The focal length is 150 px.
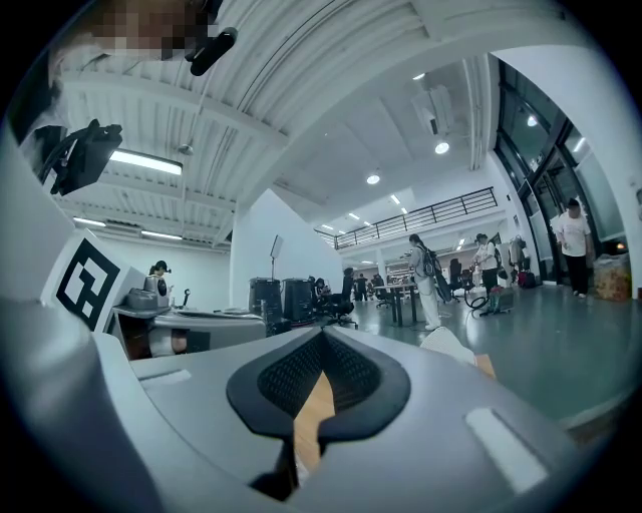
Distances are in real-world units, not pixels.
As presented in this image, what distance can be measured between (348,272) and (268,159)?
7.392ft

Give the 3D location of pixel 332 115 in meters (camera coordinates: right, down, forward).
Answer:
(0.080, -1.296, 1.137)

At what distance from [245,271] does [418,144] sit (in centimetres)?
655.1

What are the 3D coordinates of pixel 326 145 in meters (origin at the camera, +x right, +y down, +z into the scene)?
(0.091, -3.895, 4.829)

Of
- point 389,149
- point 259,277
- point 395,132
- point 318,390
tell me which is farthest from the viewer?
point 389,149

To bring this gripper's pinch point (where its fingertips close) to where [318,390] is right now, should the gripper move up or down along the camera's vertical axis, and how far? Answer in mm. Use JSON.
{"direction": "down", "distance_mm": 454}

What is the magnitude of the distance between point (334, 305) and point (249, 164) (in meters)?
2.795

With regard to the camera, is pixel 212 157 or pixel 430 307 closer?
pixel 212 157

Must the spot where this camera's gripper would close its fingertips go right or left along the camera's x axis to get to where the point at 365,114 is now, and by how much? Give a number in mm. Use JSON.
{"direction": "right", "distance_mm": 1281}

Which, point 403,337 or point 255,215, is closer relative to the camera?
point 403,337

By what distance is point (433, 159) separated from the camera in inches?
180.44

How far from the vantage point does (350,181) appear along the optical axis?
260.92 inches

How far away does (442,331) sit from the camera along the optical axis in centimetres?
47.8

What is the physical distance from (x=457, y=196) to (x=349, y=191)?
4.858 m

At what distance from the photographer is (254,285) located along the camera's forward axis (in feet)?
8.354

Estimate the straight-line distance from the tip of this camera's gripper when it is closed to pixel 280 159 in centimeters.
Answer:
200.3

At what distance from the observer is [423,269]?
211.2cm

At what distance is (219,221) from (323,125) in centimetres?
362.3

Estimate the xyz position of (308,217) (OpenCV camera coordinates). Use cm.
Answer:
(-93.3, -209.4, 891.5)

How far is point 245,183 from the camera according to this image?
2.290 m

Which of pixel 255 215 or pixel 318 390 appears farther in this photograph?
pixel 255 215

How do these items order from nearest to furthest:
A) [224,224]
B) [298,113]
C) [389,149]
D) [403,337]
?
[298,113]
[403,337]
[224,224]
[389,149]

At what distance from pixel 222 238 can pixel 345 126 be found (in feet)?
17.316

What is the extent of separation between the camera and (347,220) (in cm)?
919.5

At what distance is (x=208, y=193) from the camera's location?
2373mm

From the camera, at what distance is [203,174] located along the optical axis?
188.2 cm

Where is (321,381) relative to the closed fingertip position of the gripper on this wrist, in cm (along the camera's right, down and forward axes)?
(-0.3, 46.4, 39.2)
